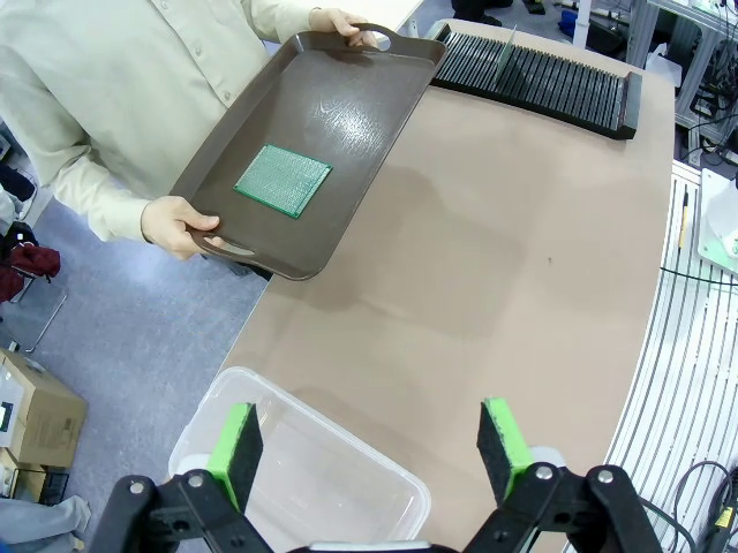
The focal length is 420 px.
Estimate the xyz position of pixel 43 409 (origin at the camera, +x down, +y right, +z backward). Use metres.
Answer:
(0.561, -1.439, -1.369)

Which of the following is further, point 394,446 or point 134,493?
point 394,446

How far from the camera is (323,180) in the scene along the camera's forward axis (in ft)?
1.644

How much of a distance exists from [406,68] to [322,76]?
0.131 metres

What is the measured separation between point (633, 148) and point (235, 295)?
1513 millimetres

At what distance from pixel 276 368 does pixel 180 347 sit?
1226 millimetres

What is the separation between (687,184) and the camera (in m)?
0.741

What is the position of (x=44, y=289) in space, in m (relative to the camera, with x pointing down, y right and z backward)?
(0.046, -1.992, -2.000)

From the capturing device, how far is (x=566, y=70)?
725 mm

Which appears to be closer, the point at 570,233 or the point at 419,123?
the point at 570,233

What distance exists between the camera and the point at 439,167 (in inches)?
27.82

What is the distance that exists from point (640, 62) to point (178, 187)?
1848mm

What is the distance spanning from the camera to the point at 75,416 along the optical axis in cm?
156.2

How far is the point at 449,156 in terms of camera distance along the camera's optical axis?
28.07 inches

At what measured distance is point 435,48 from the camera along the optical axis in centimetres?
52.5

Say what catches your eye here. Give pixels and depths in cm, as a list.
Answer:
- box [336, 485]: 54.2 cm

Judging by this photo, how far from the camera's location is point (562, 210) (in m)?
0.633

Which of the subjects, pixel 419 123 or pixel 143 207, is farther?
pixel 419 123
